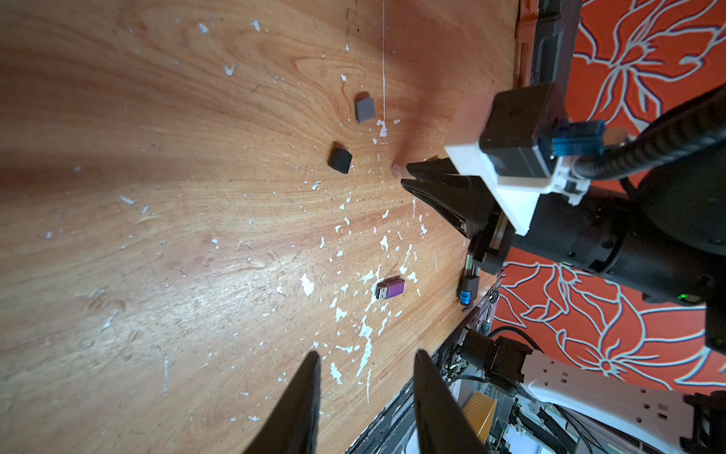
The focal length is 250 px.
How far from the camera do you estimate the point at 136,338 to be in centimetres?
12.6

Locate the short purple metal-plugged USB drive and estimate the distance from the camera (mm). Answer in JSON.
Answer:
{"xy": [390, 289], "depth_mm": 284}

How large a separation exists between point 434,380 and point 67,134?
0.15m

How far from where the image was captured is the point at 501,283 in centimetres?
79.7

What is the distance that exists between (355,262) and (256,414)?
0.435 ft

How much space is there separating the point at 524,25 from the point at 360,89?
1.237 feet

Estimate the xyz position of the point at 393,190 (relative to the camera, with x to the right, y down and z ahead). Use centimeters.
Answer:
(2.7, -2.8, 25.8)

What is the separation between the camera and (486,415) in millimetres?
748

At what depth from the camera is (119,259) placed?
0.375 ft

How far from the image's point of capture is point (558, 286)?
69.7 centimetres

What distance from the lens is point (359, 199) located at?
223 mm

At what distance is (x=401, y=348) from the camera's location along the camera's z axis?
357 mm

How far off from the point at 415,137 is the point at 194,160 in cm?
20.3

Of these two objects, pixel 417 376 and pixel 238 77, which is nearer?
pixel 417 376

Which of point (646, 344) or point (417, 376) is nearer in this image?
point (417, 376)

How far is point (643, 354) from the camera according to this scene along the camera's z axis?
23.70 inches

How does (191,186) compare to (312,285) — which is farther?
(312,285)

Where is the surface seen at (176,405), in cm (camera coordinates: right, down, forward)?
(-11.0, 10.0, 14.7)
